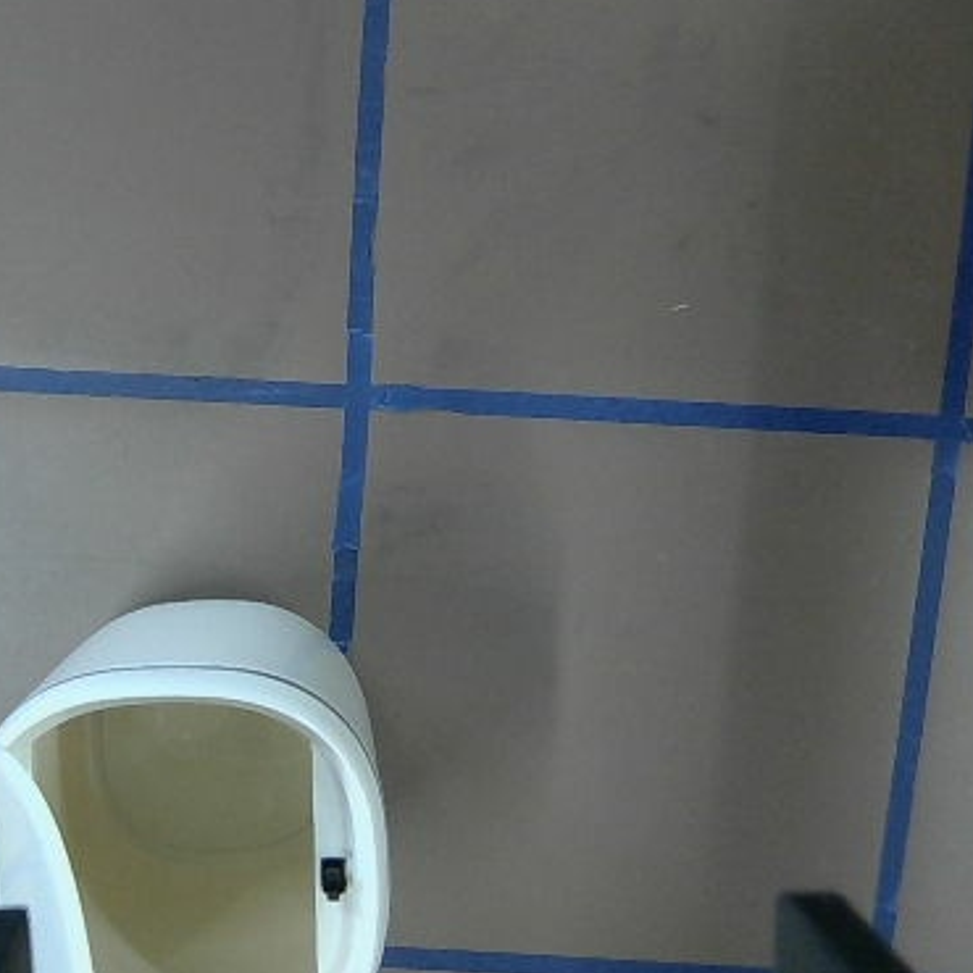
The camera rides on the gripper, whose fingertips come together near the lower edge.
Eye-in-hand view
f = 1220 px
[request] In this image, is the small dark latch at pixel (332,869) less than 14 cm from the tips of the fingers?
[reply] nope
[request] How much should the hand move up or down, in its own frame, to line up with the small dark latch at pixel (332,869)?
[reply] down: 7.6 cm
